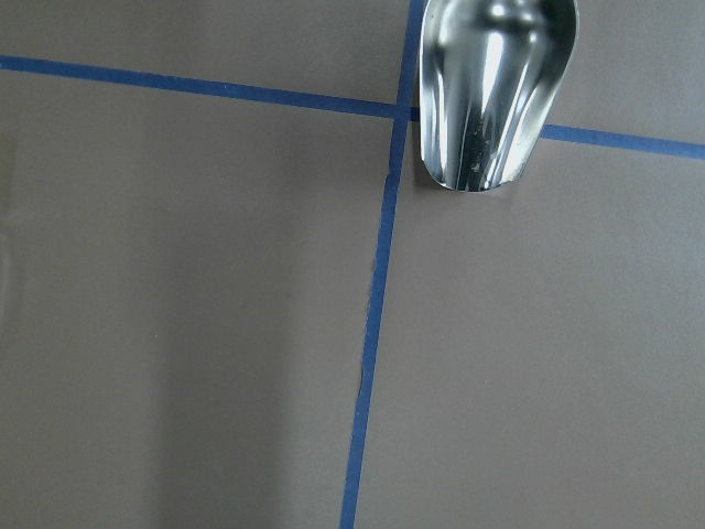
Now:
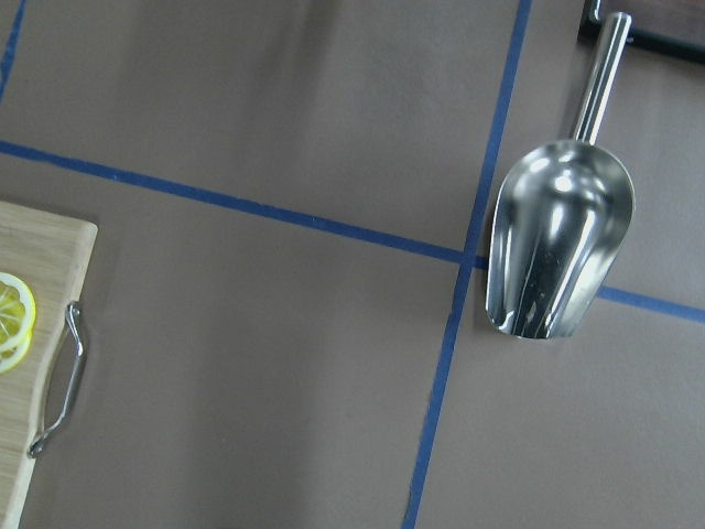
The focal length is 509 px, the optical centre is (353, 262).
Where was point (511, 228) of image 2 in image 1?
[441, 70]
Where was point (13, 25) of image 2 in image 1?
out of view
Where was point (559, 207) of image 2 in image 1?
[496, 36]
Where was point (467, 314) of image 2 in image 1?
[407, 173]
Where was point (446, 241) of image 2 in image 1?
[376, 95]
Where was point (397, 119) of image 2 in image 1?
out of view
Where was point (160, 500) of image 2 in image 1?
[100, 405]
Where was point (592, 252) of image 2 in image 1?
[534, 87]
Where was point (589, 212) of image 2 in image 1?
[527, 34]
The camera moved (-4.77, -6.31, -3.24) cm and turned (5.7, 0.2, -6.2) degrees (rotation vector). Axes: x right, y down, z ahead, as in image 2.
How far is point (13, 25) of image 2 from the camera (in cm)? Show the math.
In image 1: out of view, so can't triangulate
Depth by eye: about 41.6 cm
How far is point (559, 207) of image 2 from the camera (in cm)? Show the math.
In image 1: (496, 36)
Lens distortion: small
Corrected for the turn = (496, 36) rotated by (-5.7, -0.2, 6.2) degrees = (509, 110)
Parallax in y = 110 - 207 = -97 px
Pixels from centre = 110 - 262 = -152 px
Depth = (focal length * move down - pixels from centre * move ahead) / parallax = (509 * (-6.31) - (-152) * (-3.24)) / (-97) = (-3211.79 - 492.48) / (-97) = -3704.27 / (-97) = 38.2 cm
